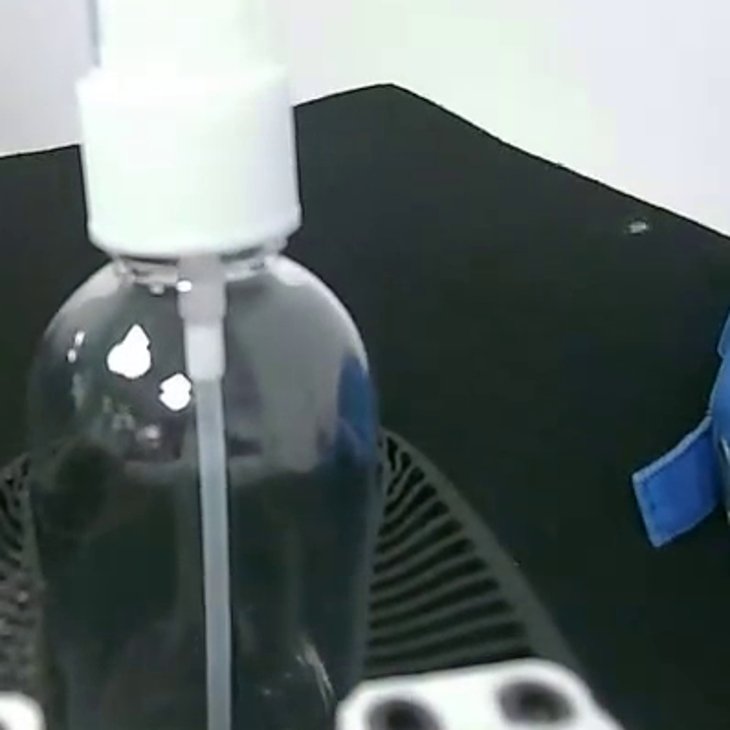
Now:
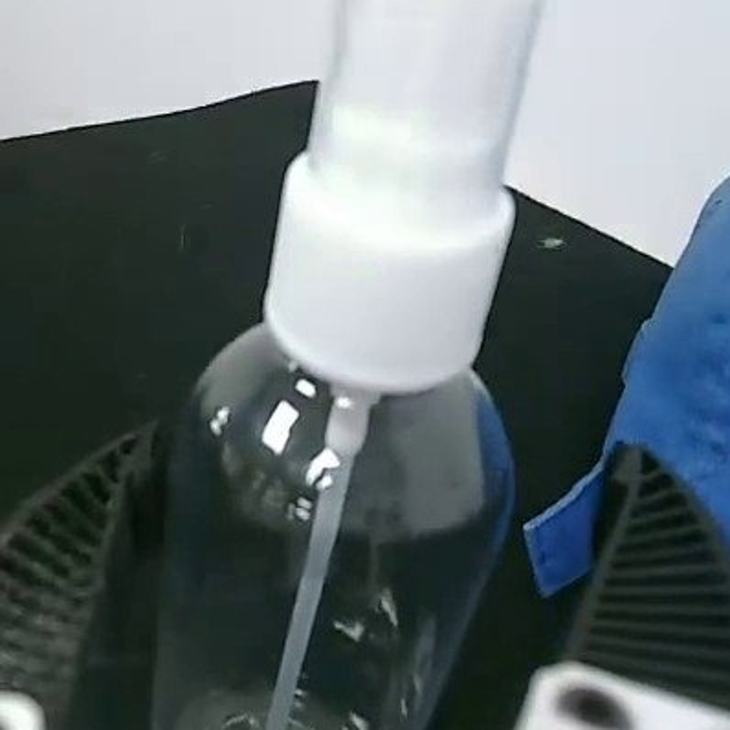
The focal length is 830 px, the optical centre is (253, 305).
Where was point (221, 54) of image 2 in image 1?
[291, 58]
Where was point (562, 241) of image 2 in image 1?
[647, 226]
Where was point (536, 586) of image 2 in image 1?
[647, 535]
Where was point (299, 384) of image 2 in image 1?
moved
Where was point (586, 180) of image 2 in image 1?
[666, 169]
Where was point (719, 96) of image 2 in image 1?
out of view
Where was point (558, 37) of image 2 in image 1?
[636, 26]
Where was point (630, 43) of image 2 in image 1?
[711, 29]
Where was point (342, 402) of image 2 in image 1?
moved
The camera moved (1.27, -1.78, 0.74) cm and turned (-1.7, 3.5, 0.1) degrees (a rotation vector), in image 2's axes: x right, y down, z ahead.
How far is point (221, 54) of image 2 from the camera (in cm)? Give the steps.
Match in image 1: (291, 58)
Lens distortion: small
Corrected for the turn = (291, 58) rotated by (1.7, -3.5, -0.1) degrees = (240, 31)
Parallax in y = 31 − 54 = -23 px
Pixels from centre = 31 − 305 = -274 px
Depth = (focal length × move down − pixels from centre × move ahead) / parallax = (830 × (-1.78) − (-274) × 0.74) / (-23) = (-1477.4 − (-202.76)) / (-23) = -1274.64 / (-23) = 55.4 cm
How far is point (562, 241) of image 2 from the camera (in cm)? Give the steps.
Match in image 1: (647, 226)
Lens distortion: small
Corrected for the turn = (647, 226) rotated by (1.7, -3.5, -0.1) degrees = (588, 203)
Parallax in y = 203 − 241 = -38 px
Pixels from centre = 203 − 305 = -102 px
Depth = (focal length × move down − pixels from centre × move ahead) / parallax = (830 × (-1.78) − (-102) × 0.74) / (-38) = (-1477.4 − (-75.48)) / (-38) = -1401.92 / (-38) = 36.9 cm
